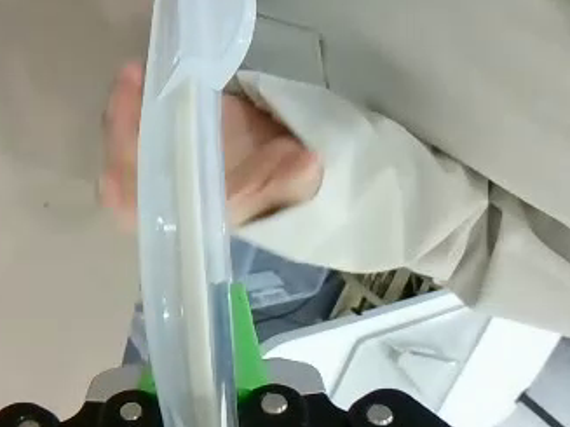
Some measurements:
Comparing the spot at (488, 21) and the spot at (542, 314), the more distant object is the spot at (542, 314).
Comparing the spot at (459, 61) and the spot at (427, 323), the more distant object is the spot at (427, 323).
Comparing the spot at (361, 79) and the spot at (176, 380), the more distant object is the spot at (361, 79).
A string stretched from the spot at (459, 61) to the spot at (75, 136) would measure 0.254 metres.
